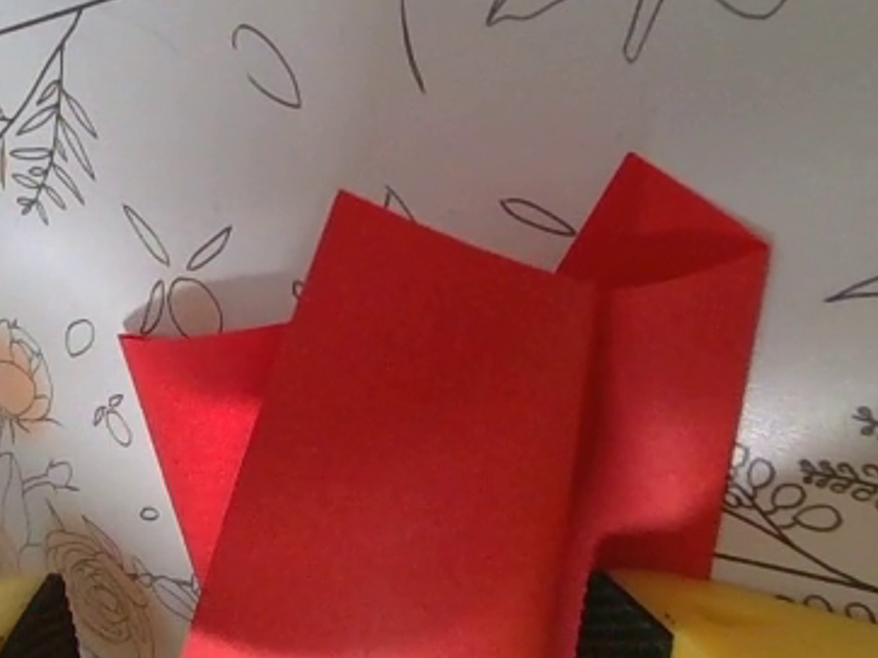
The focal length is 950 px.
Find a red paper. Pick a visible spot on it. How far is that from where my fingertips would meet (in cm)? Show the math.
Where the fingertips would meet: pixel (336, 613), depth ≈ 9.3 cm
Red paper: pixel (368, 543), depth ≈ 9.8 cm
Forward = object depth - fingertip depth = 9.8 - 9.3 = 0.5 cm
Right of the fingertips ≈ 0.3 cm
Down from the fingertips ≈ -0.6 cm
Distance = sqrt(forward^2 + right^2 + down^2) = sqrt(0.5^2 + 0.3^2 + (-0.6)^2) = 0.8 cm
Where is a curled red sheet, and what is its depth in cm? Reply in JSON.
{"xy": [378, 460], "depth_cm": 9.5}
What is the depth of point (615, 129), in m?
0.08
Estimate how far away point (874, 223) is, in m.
0.07
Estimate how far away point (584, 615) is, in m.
0.10
